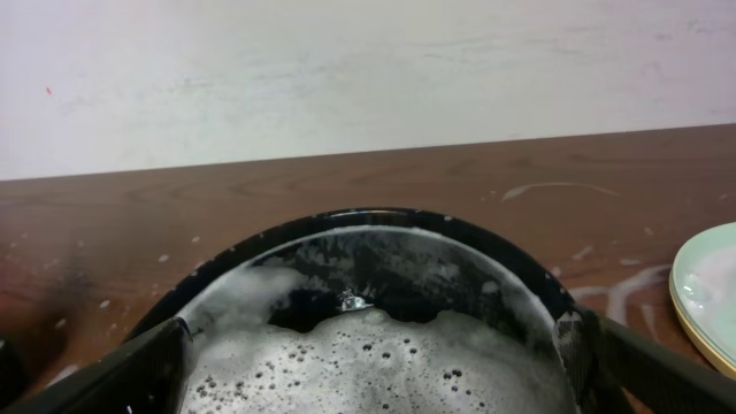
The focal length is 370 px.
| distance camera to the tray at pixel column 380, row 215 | 420 mm |
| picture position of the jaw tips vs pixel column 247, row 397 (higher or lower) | higher |
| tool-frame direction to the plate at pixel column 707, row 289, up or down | down |
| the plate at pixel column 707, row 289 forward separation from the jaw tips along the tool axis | 164 mm |
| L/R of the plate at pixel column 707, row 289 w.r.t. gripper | right |
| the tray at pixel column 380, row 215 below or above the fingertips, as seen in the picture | above |
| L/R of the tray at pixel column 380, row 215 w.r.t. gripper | right |
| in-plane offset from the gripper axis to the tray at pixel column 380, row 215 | 15 mm right, then 114 mm down |
